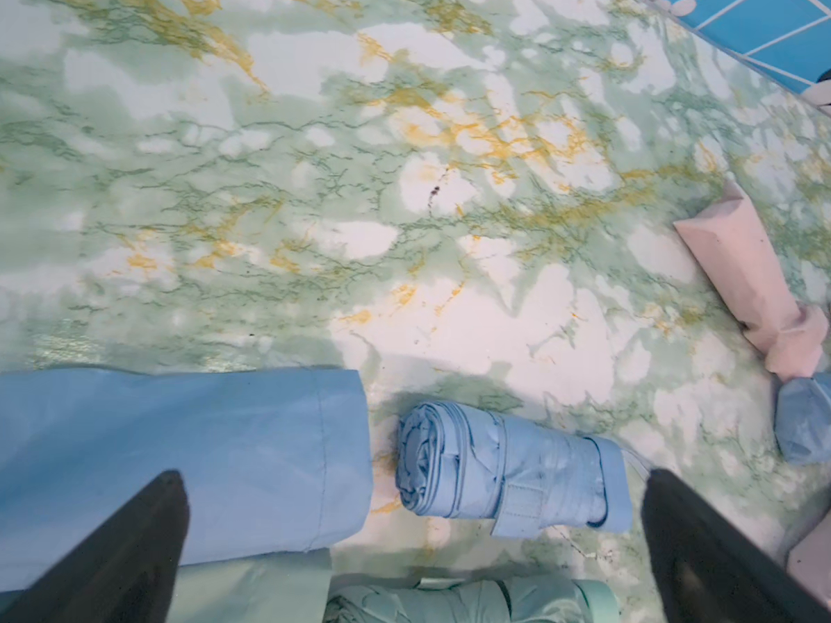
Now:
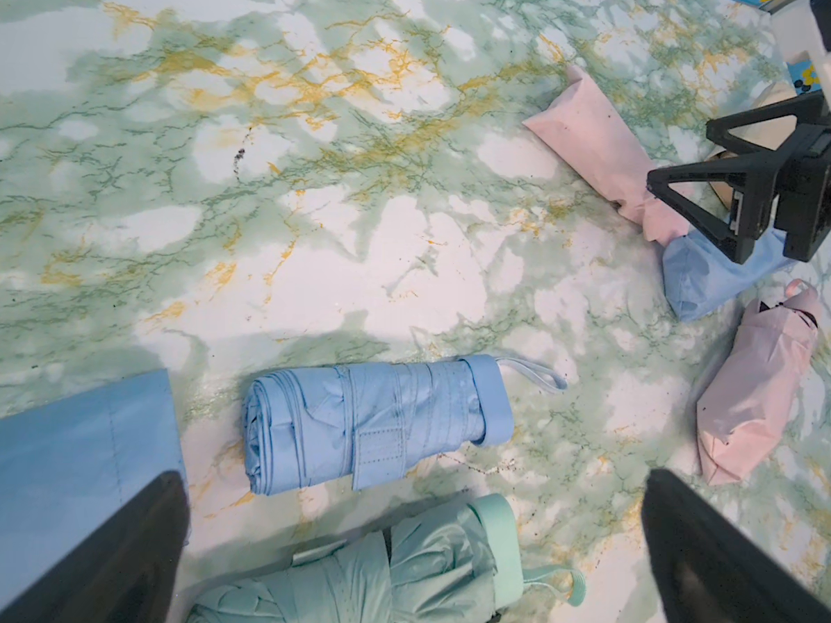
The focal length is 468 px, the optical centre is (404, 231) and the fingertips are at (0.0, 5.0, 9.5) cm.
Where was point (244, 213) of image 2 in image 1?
[429, 245]
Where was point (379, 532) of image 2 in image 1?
[493, 582]
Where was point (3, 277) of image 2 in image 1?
[244, 250]
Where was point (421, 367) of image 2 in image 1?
[560, 436]
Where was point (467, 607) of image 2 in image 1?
out of view
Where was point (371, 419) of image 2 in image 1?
[519, 474]
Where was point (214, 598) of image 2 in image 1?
[357, 595]
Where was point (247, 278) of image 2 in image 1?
[421, 304]
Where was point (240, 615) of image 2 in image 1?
[381, 621]
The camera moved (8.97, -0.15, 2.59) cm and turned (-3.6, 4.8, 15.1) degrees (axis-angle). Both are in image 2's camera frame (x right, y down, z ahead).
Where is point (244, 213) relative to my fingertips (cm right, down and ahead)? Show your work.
Match in image 1: (429, 245)
Lens distortion: small
Corrected for the turn = (429, 245) rotated by (3.6, -4.8, -15.1) degrees = (389, 214)
Disparity in x = 389 - 244 = 145 px
Pixels from centre = 389 - 404 = -15 px
Depth = (focal length * move right - pixels from centre * move ahead) / disparity = (468 * 8.97 - (-15) * 2.59) / 145 = (4197.96 - (-38.85)) / 145 = 4236.81 / 145 = 29.2 cm
Right of the camera = (x - centre x) * depth / focal length = (244 - 404) * 29.2 / 468 = -10.0 cm
Down from the camera = (y - centre y) * depth / focal length = (213 - 231) * 29.2 / 468 = -1.1 cm
From the fingertips = (right, down, depth) - fingertips = (-10.0, -1.1, 29.2) - (0.0, 5.0, 9.5) = (-10.0, -6.1, 19.7) cm
Would closing now pinch that exact spot? no
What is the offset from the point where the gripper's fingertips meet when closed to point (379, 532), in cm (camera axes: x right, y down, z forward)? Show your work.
Match in image 1: (493, 582)
Lens distortion: small
Corrected for the turn = (493, 582) rotated by (3.6, -4.8, -15.1) degrees = (529, 505)
Disparity in x = 529 - 379 = 150 px
Pixels from centre = 529 - 404 = 125 px
Depth = (focal length * move right - pixels from centre * move ahead) / disparity = (468 * 8.97 - 125 * 2.59) / 150 = (4197.96 - 323.75) / 150 = 3874.21 / 150 = 25.8 cm
Right of the camera: about -1.5 cm
Down from the camera: about 15.6 cm
From the fingertips = (right, down, depth) - fingertips = (-1.5, 15.6, 25.8) - (0.0, 5.0, 9.5) = (-1.5, 10.6, 16.3) cm
Would closing now pinch that exact spot? no
